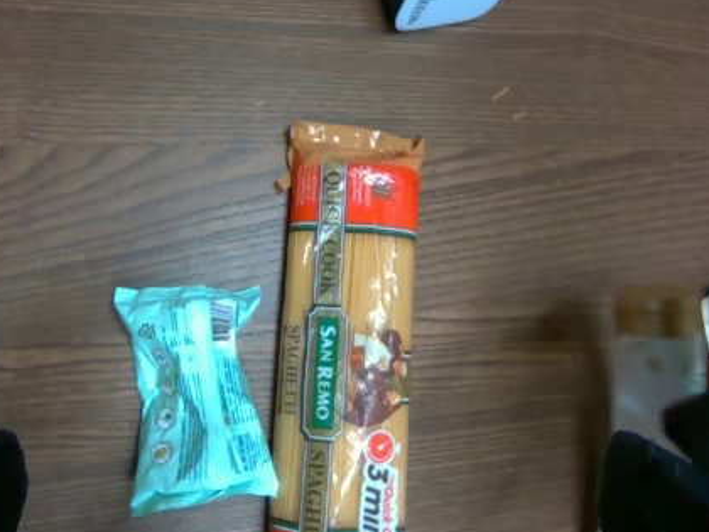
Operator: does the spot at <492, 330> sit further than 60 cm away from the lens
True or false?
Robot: false
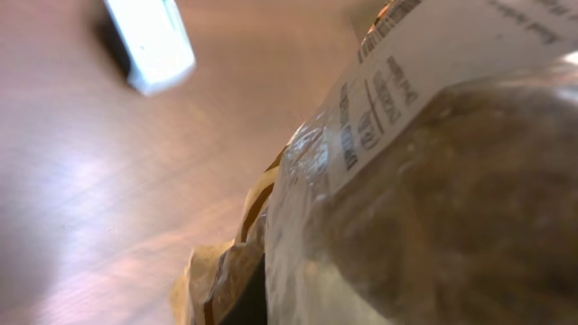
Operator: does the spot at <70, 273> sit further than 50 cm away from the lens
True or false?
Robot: false
